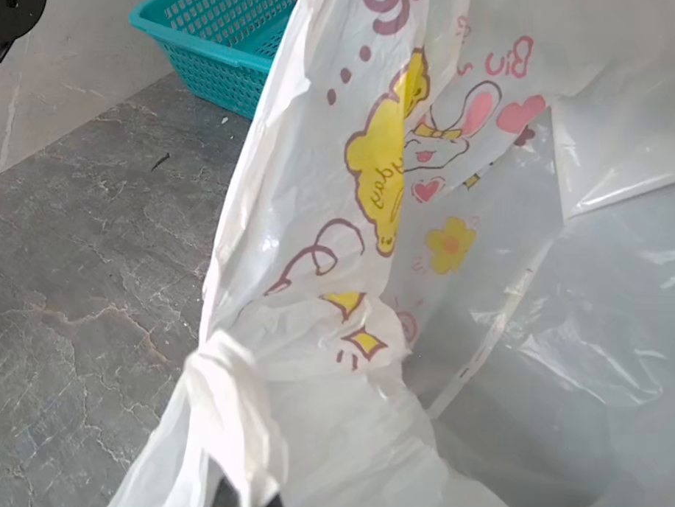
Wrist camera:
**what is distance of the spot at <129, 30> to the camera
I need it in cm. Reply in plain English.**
The distance between the lens and the spot at <129, 30> is 63.4 cm.

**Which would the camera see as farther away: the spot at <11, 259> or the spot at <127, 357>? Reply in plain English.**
Of the spot at <11, 259> and the spot at <127, 357>, the one farther from the camera is the spot at <11, 259>.

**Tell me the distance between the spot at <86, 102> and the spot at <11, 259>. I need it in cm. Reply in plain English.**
The spot at <11, 259> lies at a distance from the spot at <86, 102> of about 29.1 cm.

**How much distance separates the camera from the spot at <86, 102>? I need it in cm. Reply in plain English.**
The spot at <86, 102> appears at a camera distance of 63.9 cm.

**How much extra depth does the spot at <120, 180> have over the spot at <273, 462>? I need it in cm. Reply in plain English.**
Relative to the camera, the spot at <120, 180> is deeper than the spot at <273, 462> by 40.6 cm.

